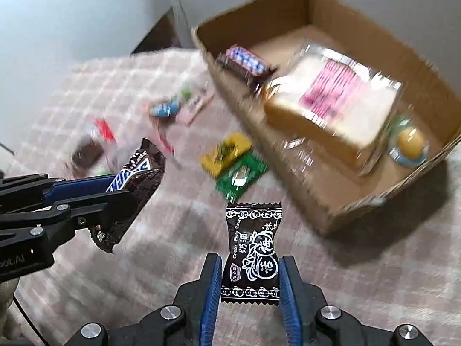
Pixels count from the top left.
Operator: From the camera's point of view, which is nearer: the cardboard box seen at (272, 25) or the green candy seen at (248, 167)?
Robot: green candy
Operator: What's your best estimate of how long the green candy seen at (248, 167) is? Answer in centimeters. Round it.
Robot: 5
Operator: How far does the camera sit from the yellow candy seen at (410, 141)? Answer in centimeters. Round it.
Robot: 19
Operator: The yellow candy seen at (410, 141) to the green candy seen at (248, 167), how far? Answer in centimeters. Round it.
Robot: 15
